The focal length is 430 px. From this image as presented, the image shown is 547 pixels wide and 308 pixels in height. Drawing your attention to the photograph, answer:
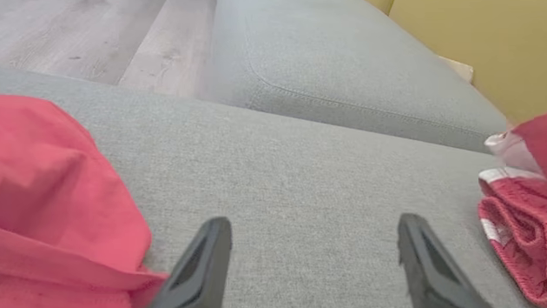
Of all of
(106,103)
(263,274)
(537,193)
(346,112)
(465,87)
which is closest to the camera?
(263,274)

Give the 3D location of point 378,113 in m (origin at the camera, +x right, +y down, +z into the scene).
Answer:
(0.170, -0.064, 0.678)

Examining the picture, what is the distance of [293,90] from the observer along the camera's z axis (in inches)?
25.83

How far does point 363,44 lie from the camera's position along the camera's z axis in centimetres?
86.2

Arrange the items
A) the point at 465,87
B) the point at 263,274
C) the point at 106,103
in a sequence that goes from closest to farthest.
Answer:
1. the point at 263,274
2. the point at 106,103
3. the point at 465,87

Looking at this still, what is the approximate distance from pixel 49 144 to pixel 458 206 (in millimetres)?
310

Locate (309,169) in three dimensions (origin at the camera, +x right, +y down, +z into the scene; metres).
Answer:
(0.031, 0.013, 0.353)

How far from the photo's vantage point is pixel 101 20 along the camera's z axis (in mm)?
1715

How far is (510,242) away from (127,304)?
261mm

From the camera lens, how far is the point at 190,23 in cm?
200.5

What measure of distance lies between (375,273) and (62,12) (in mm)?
1756

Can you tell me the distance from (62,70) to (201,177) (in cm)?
112.5

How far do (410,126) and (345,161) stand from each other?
34.7cm

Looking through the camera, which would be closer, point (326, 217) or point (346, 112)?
point (326, 217)

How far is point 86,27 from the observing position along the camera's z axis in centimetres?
160.9

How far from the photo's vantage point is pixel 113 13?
6.004 ft

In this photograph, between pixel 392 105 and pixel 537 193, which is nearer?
pixel 537 193

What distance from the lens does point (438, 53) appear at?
4.052ft

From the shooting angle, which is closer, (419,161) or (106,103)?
(106,103)

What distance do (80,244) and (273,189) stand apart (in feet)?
0.462

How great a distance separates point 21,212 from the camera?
7.57 inches

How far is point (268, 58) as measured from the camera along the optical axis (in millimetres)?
717

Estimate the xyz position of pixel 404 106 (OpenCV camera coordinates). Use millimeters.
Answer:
(217, -78, 697)
